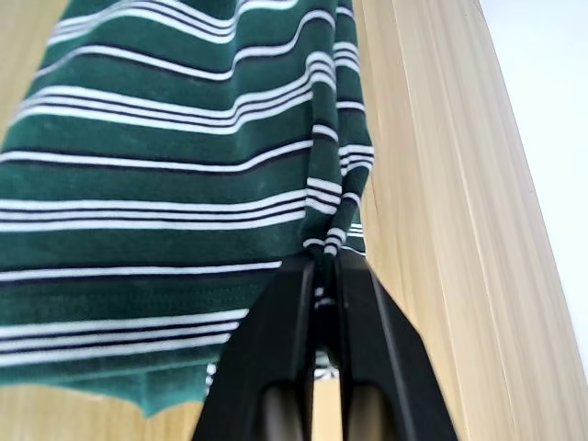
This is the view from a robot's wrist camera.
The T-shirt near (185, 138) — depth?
13 centimeters
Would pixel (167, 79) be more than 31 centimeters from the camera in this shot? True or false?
false
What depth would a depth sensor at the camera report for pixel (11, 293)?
11 centimeters
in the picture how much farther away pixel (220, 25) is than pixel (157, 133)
2 centimeters
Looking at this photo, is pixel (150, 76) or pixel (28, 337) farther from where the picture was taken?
pixel (150, 76)
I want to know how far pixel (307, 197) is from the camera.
9 centimeters
